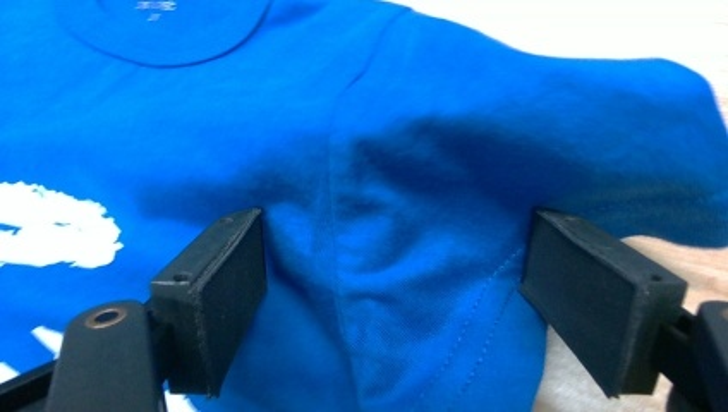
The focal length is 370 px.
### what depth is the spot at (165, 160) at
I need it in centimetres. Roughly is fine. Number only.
10

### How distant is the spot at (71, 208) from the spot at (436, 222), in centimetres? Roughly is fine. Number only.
10

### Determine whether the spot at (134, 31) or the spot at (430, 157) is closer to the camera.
spot at (430, 157)

